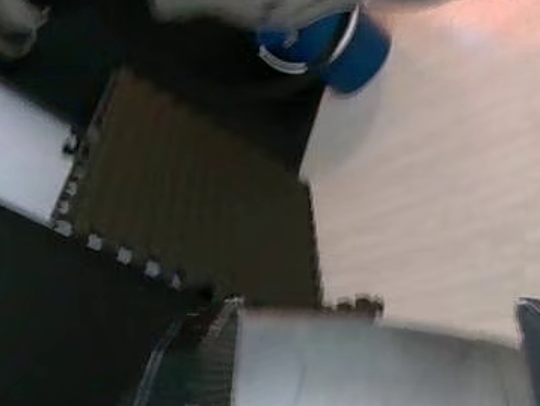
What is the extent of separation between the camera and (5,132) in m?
0.912

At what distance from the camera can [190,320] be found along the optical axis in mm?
98

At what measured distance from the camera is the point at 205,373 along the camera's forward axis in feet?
0.276

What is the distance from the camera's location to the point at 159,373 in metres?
0.082

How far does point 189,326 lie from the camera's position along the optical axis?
9.5 cm

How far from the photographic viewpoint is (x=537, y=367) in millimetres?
102

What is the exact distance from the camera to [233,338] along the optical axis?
10.4 centimetres

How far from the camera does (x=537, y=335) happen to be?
0.101 metres

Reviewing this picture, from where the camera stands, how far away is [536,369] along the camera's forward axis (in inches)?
4.05
